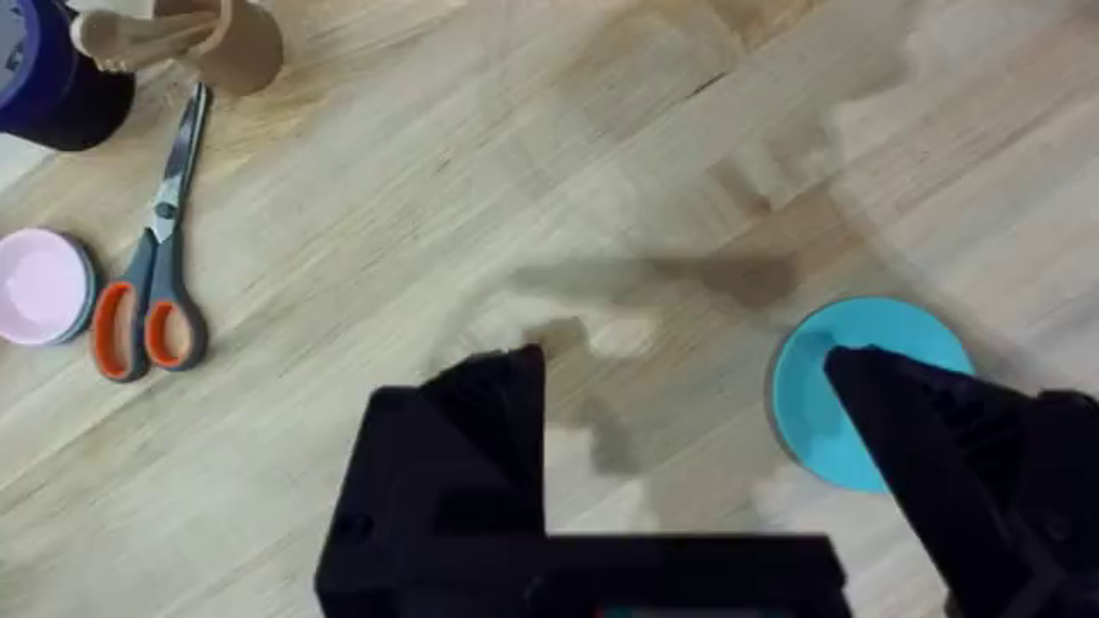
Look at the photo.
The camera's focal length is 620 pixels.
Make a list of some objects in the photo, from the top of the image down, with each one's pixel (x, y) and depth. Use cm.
1. wooden utensil: [115, 42], 33.9 cm
2. brown cup: [244, 52], 39.6 cm
3. dark blue container: [55, 96], 39.1 cm
4. pink round lid: [43, 278], 43.2 cm
5. scissors with orange handles: [148, 316], 42.2 cm
6. turquoise round lid: [809, 416], 37.5 cm

